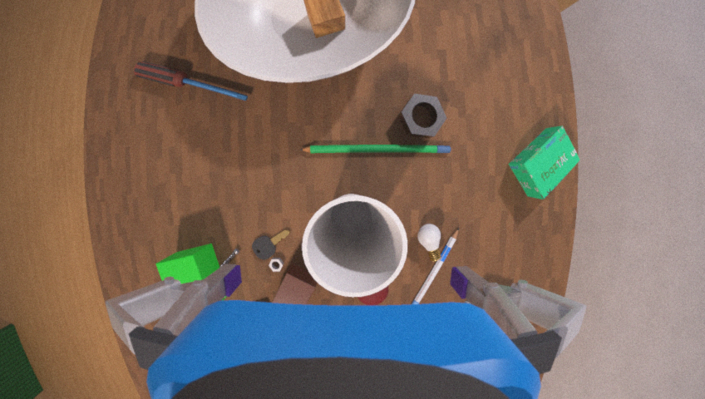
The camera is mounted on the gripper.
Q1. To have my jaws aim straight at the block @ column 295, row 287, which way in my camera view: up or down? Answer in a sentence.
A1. Seen from the hand camera, aiming at the block @ column 295, row 287 calls for a shift down.

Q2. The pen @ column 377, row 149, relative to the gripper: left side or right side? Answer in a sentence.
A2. Relative to my fingers, the pen @ column 377, row 149 is on my right.

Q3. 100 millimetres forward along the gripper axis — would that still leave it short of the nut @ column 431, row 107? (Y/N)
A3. Y

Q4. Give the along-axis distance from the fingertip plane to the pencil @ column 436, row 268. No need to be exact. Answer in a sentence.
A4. The remaining forward travel before the fingers are even with the pencil @ column 436, row 268 is 146 millimetres.

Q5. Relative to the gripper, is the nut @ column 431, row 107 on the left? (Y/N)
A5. N

